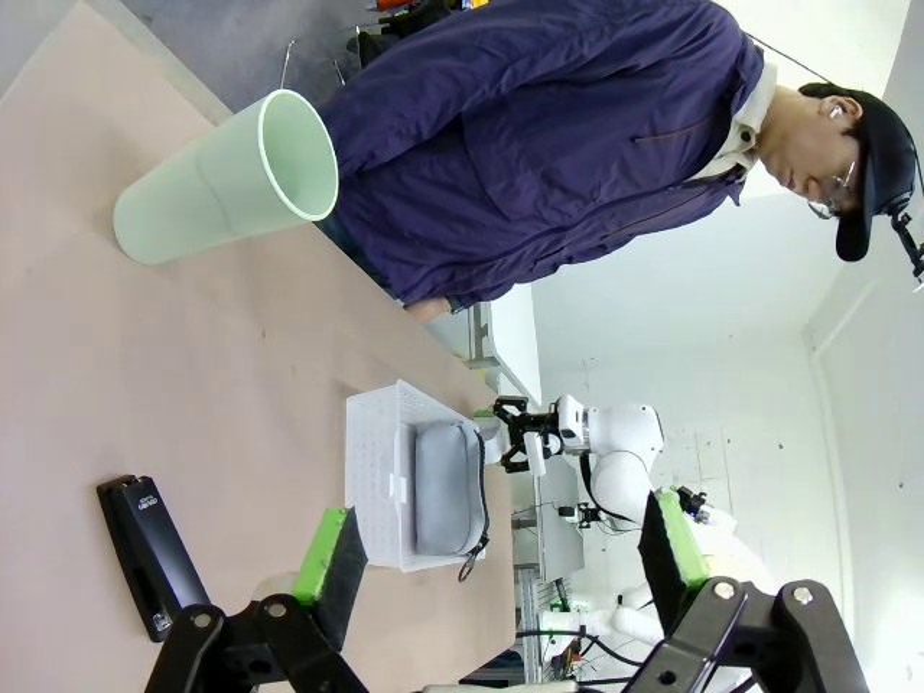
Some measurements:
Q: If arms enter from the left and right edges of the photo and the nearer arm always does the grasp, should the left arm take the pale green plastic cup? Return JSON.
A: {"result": "yes"}
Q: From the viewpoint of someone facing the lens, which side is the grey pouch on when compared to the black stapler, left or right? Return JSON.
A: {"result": "left"}
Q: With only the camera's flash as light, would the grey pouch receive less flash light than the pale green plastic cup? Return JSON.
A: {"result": "yes"}
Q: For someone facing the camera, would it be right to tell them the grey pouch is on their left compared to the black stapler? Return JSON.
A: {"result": "yes"}
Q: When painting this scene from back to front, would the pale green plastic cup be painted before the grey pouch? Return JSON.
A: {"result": "no"}
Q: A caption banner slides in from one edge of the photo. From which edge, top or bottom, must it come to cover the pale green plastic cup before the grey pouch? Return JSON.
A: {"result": "top"}
